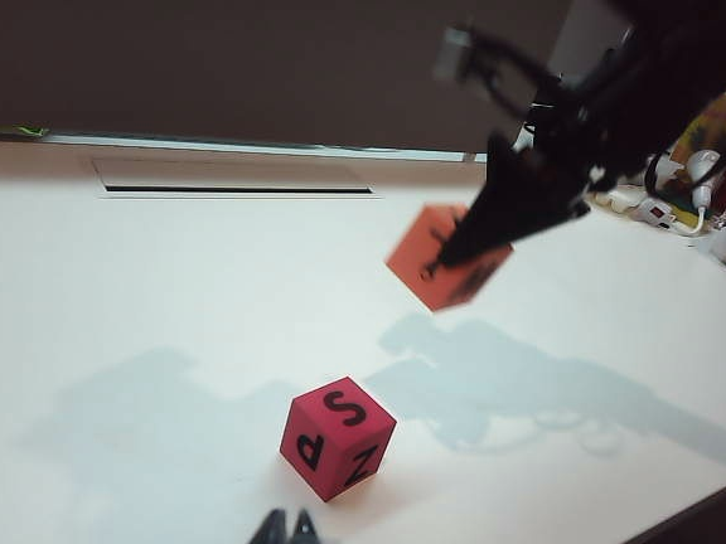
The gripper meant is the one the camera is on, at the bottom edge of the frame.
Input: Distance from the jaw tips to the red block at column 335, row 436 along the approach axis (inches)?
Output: Close to 8.0 inches.
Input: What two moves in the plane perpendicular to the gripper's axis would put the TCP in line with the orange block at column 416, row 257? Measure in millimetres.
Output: It's 52 millimetres to the right and 72 millimetres down.
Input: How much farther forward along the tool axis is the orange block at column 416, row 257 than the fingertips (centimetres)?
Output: Roughly 27.1 centimetres.
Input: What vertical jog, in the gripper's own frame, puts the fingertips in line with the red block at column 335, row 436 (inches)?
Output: In the gripper's frame, the vertical correction needed to align with the red block at column 335, row 436 is 6.4 inches down.
